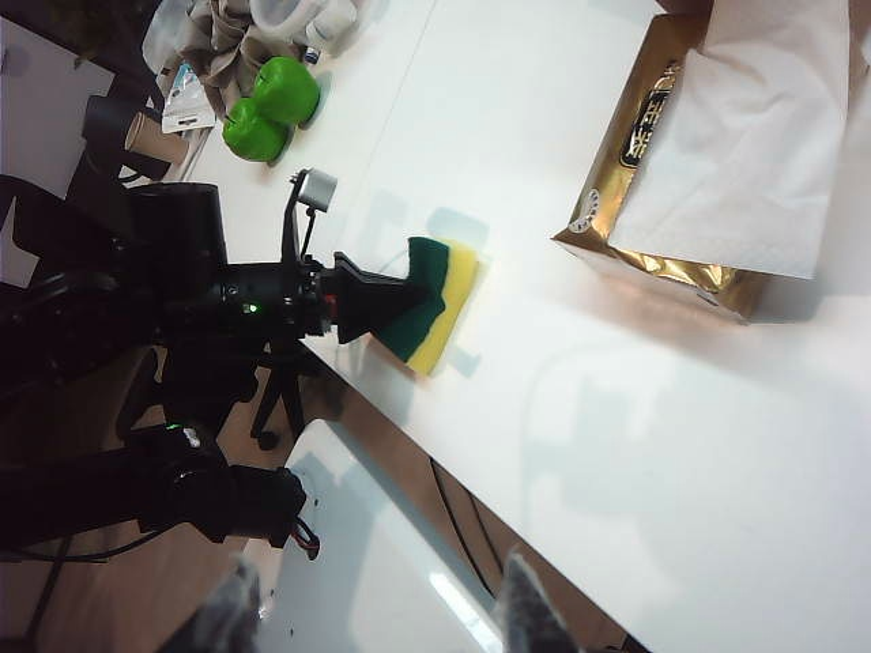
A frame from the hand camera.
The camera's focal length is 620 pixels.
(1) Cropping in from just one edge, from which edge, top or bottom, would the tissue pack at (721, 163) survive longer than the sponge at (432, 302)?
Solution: bottom
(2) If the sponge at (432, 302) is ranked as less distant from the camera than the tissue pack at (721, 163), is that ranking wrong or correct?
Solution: wrong
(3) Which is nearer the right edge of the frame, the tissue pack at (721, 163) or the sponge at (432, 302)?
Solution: the tissue pack
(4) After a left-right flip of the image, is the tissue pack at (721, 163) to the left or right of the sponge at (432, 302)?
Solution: left
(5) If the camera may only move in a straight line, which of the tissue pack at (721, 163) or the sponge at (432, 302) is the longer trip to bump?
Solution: the sponge
